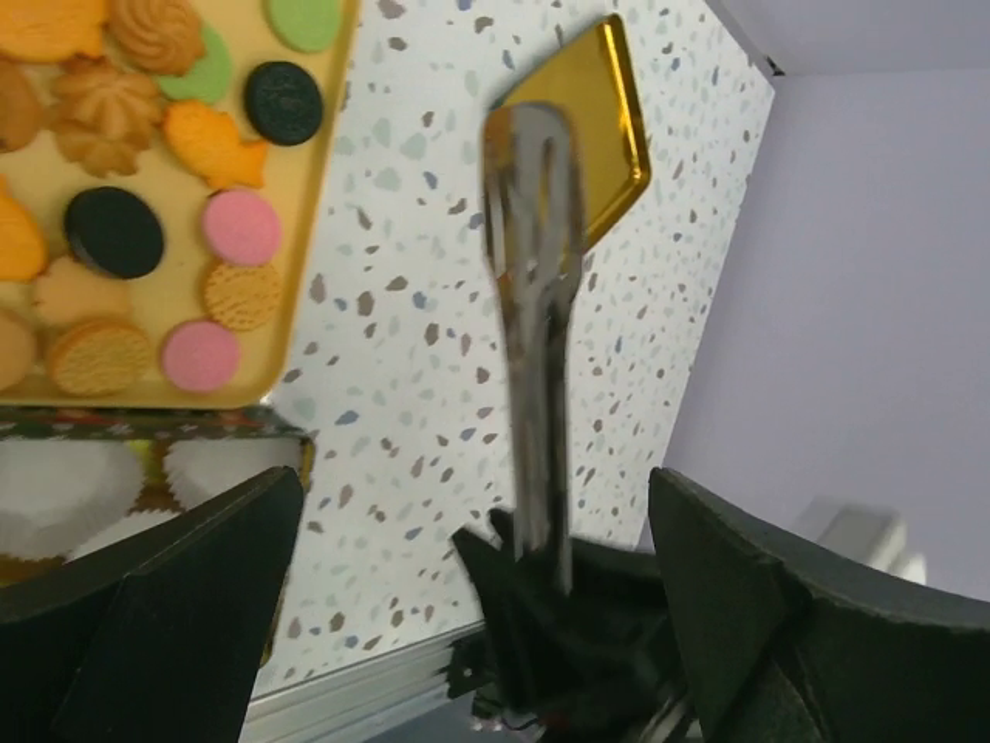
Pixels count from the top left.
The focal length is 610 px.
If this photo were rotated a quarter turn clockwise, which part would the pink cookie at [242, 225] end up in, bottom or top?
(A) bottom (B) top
(B)
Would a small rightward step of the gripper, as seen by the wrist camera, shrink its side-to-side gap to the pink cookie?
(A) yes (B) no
(B)
